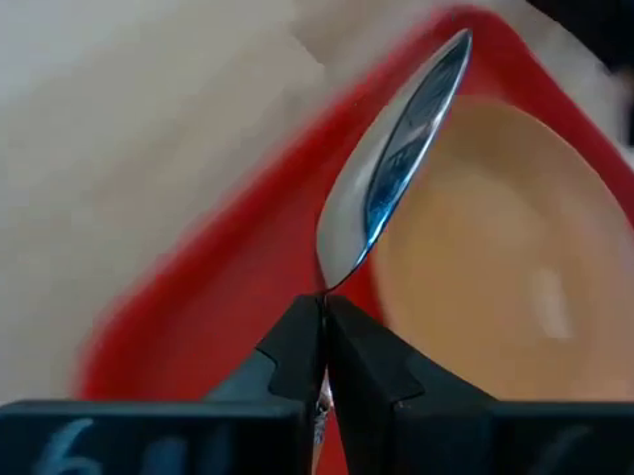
Between the point at (350, 441) and the silver bowl at (395, 158), the one more in the foreground is the point at (350, 441).
Between the point at (218, 93) and the point at (91, 236), the one more in the foreground is the point at (91, 236).
Between the point at (29, 223) and the point at (625, 370), the one more in the foreground is the point at (29, 223).
Between the point at (238, 273) and the point at (625, 243), the one more in the foreground is the point at (238, 273).
The 3D distance between the silver bowl at (395, 158) and the point at (350, 441) comes to 6.2 centimetres.
